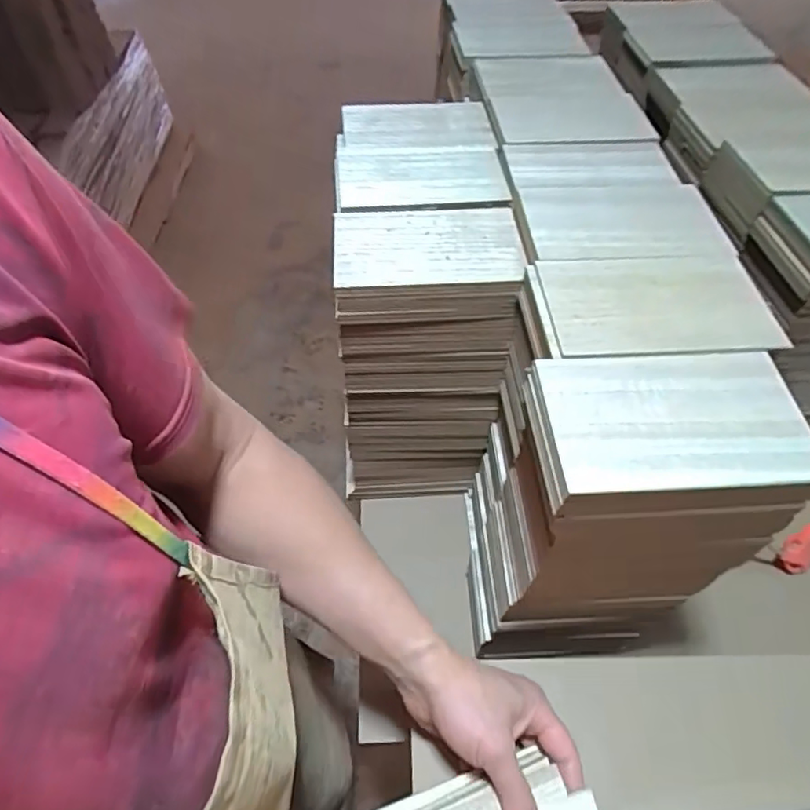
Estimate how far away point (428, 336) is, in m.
0.562
